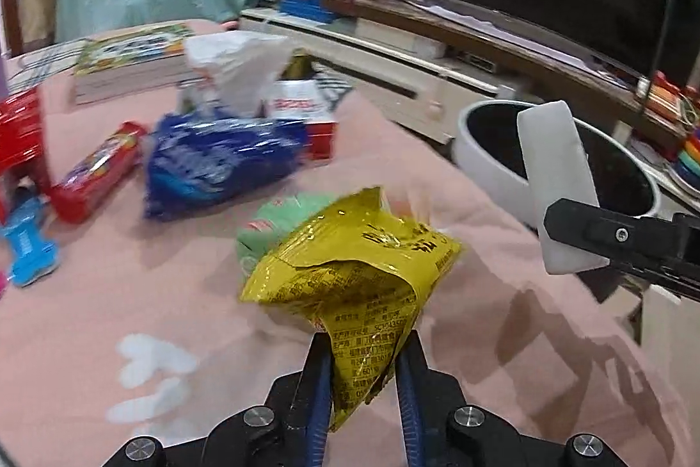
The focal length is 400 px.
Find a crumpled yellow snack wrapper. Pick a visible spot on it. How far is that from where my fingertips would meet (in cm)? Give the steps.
Where the fingertips would meet: at (360, 346), depth ≈ 13.1 cm
Crumpled yellow snack wrapper: at (355, 264), depth ≈ 9.6 cm
Ahead = object depth - fingertip depth = 9.6 - 13.1 = -3.5 cm
Right of the fingertips ≈ -0.1 cm
Down from the fingertips ≈ -3.0 cm
Distance = √(ahead² + right² + down²) = √((-3.5)² + (-0.1)² + (-3.0)²) = 4.6 cm
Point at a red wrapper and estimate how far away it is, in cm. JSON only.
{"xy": [99, 172], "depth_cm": 20.9}
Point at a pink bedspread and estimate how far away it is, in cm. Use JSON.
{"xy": [137, 284], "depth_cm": 18.1}
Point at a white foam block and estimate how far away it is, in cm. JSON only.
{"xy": [556, 181], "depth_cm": 15.1}
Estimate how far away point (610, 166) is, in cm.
35.0
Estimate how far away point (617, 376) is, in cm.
17.7
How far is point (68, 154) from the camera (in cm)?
25.8
